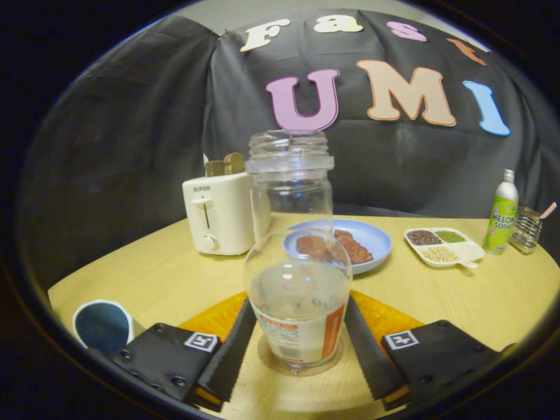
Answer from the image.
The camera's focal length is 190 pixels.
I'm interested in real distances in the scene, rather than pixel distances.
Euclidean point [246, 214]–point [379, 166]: 0.502 m.
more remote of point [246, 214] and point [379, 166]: Point [379, 166].
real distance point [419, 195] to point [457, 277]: 0.464 m.
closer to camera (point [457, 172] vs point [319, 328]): Point [319, 328].
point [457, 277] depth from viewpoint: 0.181 m.
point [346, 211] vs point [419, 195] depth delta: 0.150 m.
